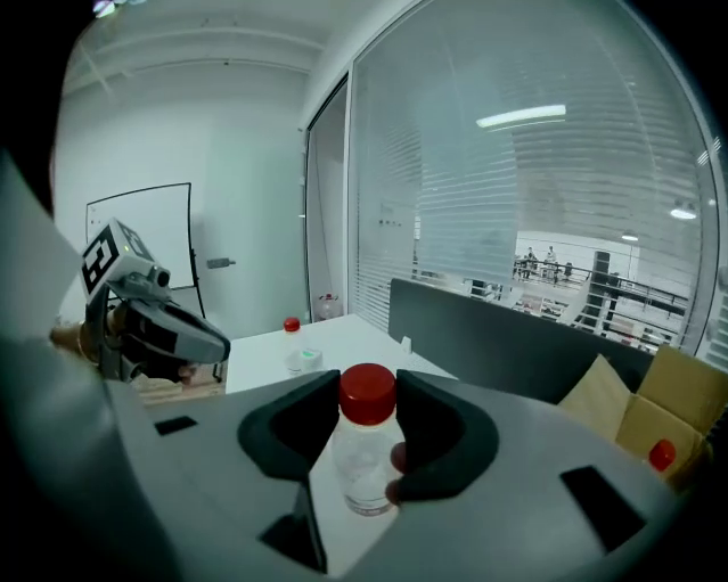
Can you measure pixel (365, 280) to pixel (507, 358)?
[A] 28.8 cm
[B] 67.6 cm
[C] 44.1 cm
[B]
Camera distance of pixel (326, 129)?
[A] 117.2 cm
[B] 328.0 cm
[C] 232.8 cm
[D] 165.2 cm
[D]
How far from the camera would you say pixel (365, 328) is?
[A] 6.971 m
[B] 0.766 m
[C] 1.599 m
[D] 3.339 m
[B]
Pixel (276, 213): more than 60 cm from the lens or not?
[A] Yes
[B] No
[A]
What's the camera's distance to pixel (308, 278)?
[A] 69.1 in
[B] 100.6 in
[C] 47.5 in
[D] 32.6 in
[A]
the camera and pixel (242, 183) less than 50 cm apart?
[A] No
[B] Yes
[A]
